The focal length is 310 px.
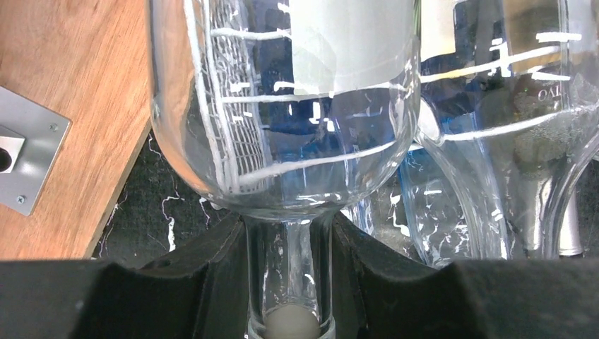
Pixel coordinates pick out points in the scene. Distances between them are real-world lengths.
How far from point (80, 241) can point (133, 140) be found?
108mm

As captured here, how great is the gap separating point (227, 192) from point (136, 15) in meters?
0.260

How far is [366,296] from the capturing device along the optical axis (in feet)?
0.201

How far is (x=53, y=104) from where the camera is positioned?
0.283m

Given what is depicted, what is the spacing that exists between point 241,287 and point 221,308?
0.029 meters

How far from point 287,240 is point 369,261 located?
4.3 cm

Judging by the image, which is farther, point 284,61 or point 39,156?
point 39,156

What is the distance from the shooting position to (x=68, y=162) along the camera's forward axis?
0.284 m

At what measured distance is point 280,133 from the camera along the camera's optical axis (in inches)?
3.97

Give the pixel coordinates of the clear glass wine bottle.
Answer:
(282, 106)

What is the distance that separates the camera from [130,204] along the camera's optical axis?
0.296 meters

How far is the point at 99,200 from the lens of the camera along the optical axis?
11.14 inches

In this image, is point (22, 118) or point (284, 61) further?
point (22, 118)

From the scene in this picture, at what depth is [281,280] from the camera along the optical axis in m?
0.115

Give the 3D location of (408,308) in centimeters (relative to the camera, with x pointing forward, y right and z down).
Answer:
(4.8, 1.8, 2.1)

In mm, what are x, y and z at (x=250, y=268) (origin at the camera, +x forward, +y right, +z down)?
(121, -17, 38)

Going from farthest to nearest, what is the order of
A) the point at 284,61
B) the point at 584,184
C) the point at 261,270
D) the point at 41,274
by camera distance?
the point at 584,184, the point at 261,270, the point at 284,61, the point at 41,274

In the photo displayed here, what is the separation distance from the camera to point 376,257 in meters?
0.081
